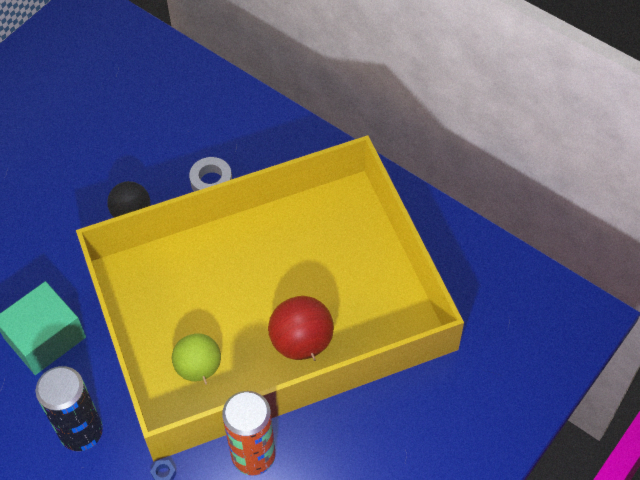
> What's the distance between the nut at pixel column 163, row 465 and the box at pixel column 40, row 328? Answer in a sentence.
Between the nut at pixel column 163, row 465 and the box at pixel column 40, row 328, the distance is 0.23 m.
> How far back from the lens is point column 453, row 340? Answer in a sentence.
Point column 453, row 340 has a depth from the camera of 1.42 m.
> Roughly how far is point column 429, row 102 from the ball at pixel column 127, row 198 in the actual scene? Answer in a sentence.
Taking depth into account, point column 429, row 102 and the ball at pixel column 127, row 198 are 0.51 m apart.
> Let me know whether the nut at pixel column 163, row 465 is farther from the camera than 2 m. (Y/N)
N
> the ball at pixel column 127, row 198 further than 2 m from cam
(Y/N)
N
